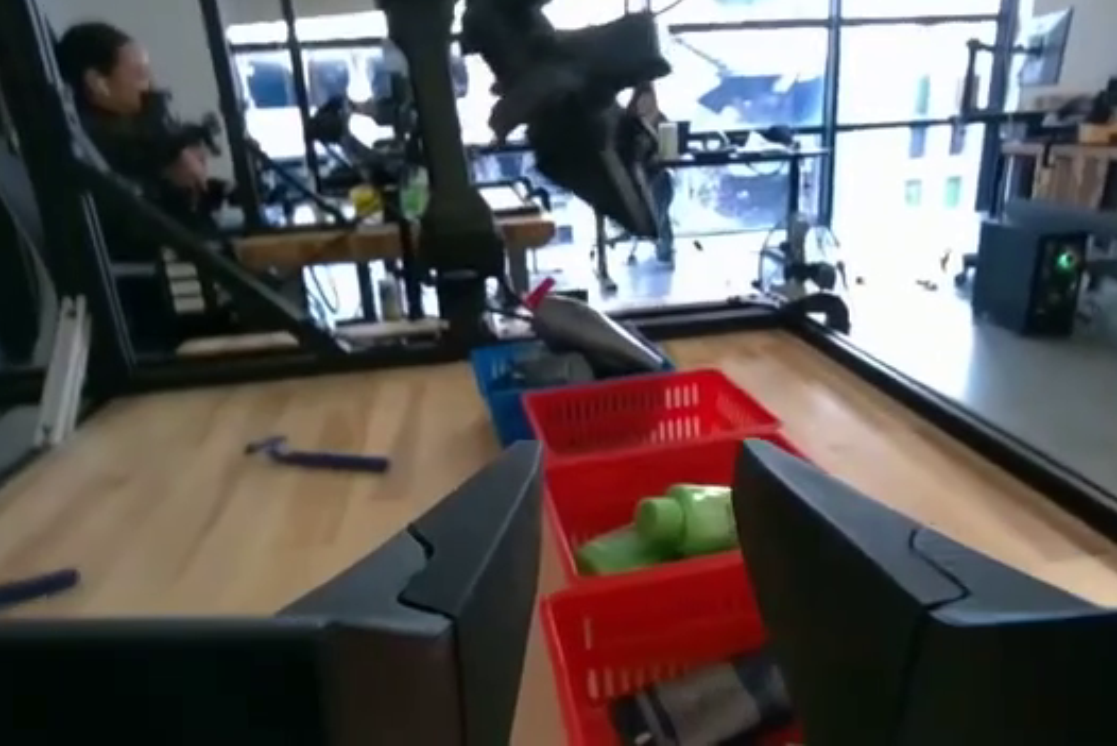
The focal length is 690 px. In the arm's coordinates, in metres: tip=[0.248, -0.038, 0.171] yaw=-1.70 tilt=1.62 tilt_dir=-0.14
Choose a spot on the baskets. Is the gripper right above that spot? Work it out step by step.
Baskets: pixel (633, 536)
Spot straight below the gripper: below the picture
Offset right in the picture ≈ 0.004 m
Offset up in the picture ≈ 0.224 m
Picture right, in the arm's axes = (cos(yaw), sin(yaw)) = (cos(-1.70), sin(-1.70)) = (-0.129, -0.992)
Picture up, in the arm's axes = (-sin(yaw), cos(yaw)) = (0.992, -0.129)
Move = offset right * picture right + offset up * picture up = 0.004 * (-0.129, -0.992) + 0.224 * (0.992, -0.129) = (0.222, -0.033) m
New position = tip + move = (0.248, -0.038) + (0.222, -0.033) = (0.470, -0.071) m
Length of the move = sqrt(0.222^2 + (-0.033)^2) = 0.224 m
Lined up (within 0.02 m)? 0.224 >= 0.02, so no
